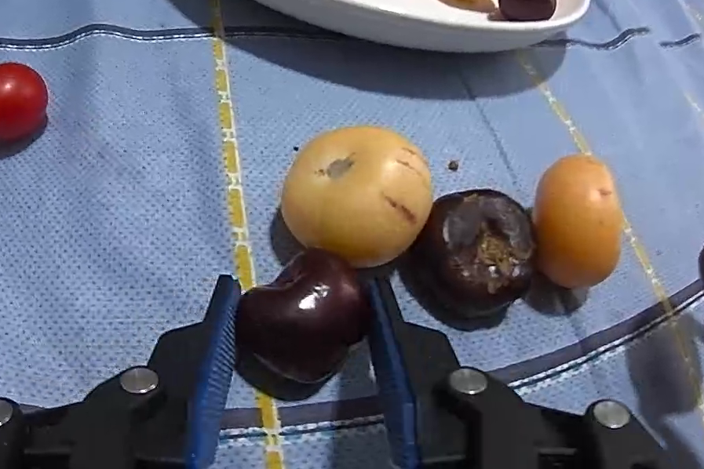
<question>With the gripper opened to 1cm, will the dark plum located at [300, 318] fit between the fingers?</question>
<answer>no</answer>
